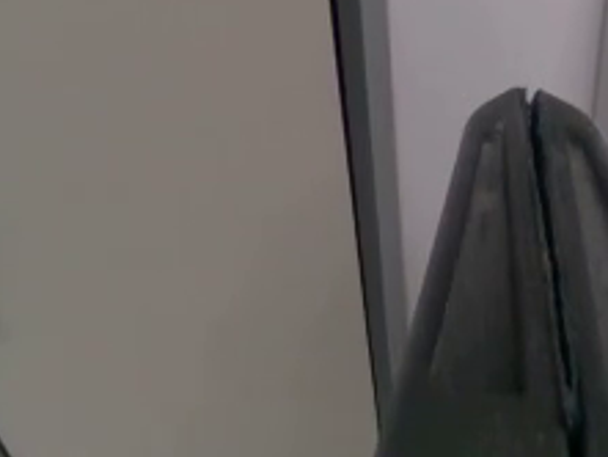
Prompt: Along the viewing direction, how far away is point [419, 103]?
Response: 68.7 cm

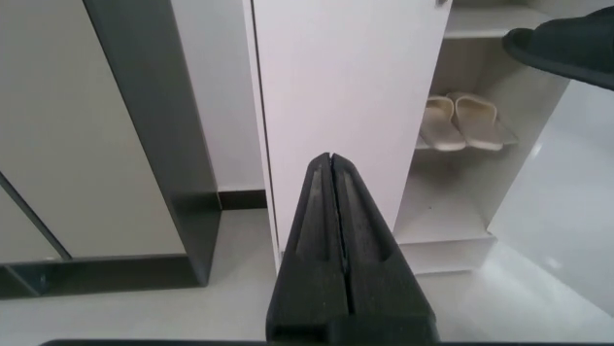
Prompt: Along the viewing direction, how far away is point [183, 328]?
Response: 65.0 cm

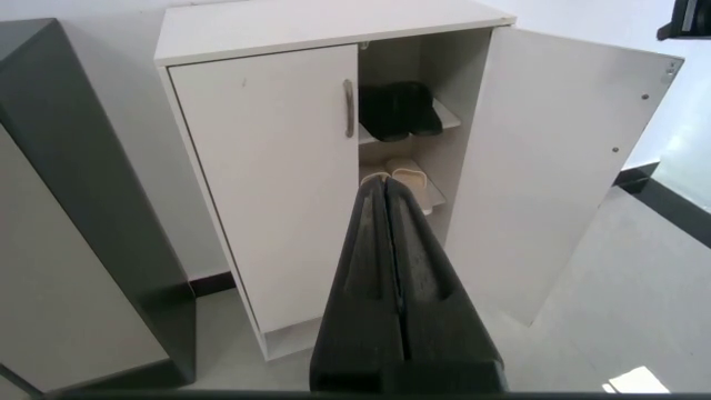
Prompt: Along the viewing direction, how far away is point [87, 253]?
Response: 51.5 cm

